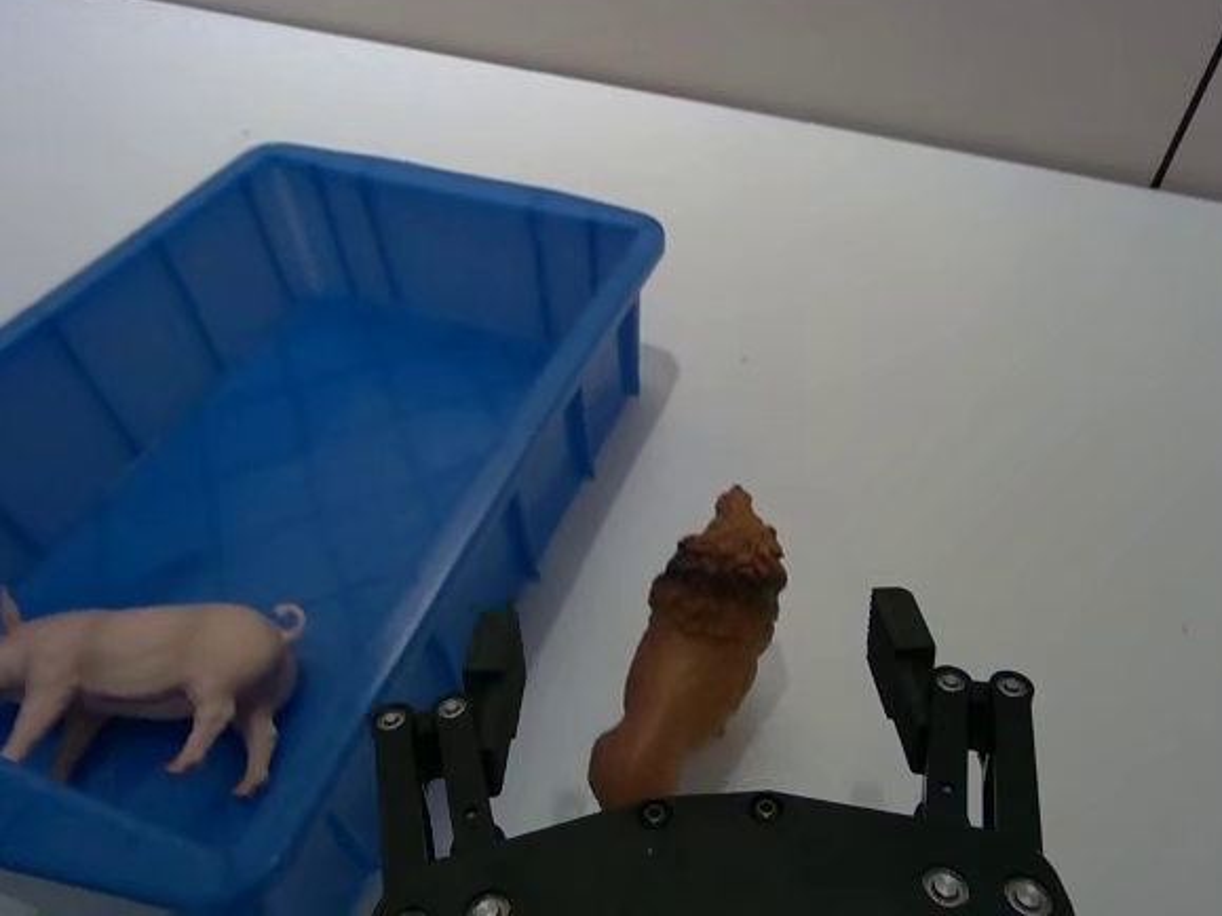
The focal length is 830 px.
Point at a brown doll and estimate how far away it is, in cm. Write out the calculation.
Position in the image: (697, 651)
Edges: (642, 636), (755, 677)
Size in pixels = √((755 − 642)² + (677 − 636)²) = 120 px
Physical size ≈ 3.0 cm
Distance from the camera = focal length × physical size ÷ size in pixels = 830 × 3.0 ÷ 120 = 20.8 cm
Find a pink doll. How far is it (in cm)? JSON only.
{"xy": [146, 670], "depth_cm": 22.0}
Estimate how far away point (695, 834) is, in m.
0.109
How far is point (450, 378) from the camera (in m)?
0.342
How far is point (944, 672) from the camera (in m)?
0.154
